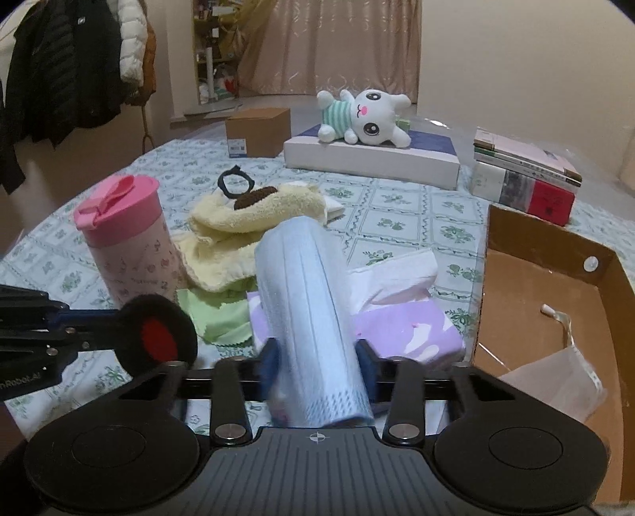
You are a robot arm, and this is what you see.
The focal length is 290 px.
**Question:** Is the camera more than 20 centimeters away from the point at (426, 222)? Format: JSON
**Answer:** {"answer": true}

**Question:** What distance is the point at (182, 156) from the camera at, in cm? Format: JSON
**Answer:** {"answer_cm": 71.0}

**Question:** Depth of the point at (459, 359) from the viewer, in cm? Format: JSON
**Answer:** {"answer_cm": 17.8}

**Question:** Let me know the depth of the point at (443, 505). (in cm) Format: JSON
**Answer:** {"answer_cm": 3.5}

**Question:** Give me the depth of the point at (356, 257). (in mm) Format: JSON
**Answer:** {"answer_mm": 355}

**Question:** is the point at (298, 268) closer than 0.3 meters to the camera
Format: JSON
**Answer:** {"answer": true}

